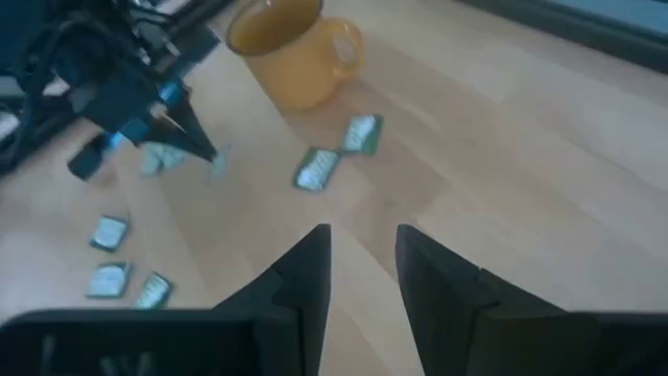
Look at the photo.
(1) Could you estimate how far point 505,288 is from the camera?
Solution: Roughly 2.6 inches from the viewpoint.
(2) Tell me the distance between point 643,282 and point 130,245.
Solution: I'd say 18.3 inches.
(3) how far away is point 596,218 from the camera in this shot
Solution: That's 9.7 inches.
(4) is point 505,202 more distant from the lens than point 363,31
Solution: nope
